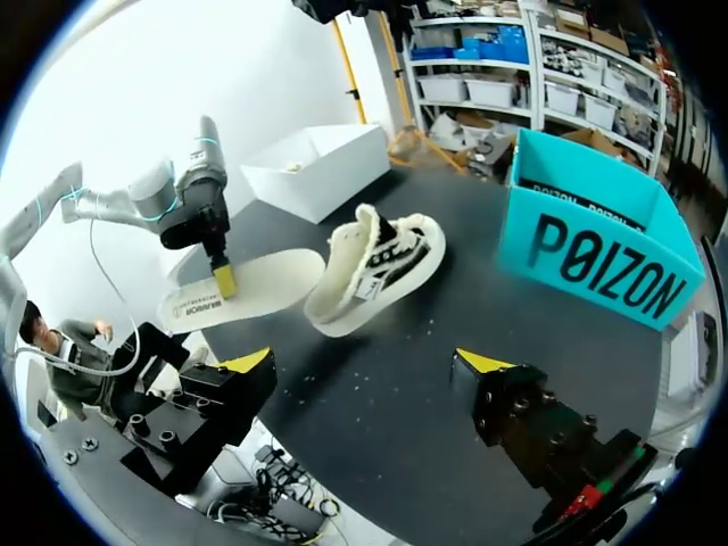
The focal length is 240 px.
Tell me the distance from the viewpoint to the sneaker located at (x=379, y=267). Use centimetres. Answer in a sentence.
Relative to the camera, the sneaker located at (x=379, y=267) sits at a depth of 32.2 centimetres.

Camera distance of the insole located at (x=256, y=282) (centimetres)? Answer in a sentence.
The insole located at (x=256, y=282) lies at roughly 28.8 centimetres from the camera.

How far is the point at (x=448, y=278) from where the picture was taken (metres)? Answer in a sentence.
Along the camera's viewing axis, the point at (x=448, y=278) is 0.370 metres out.

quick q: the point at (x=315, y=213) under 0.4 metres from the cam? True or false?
false

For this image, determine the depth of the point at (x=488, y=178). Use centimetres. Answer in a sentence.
The camera is separated from the point at (x=488, y=178) by 151.3 centimetres.

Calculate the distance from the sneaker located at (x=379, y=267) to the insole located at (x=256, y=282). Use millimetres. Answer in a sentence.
As the crow flies, the sneaker located at (x=379, y=267) to the insole located at (x=256, y=282) is 164 millimetres.

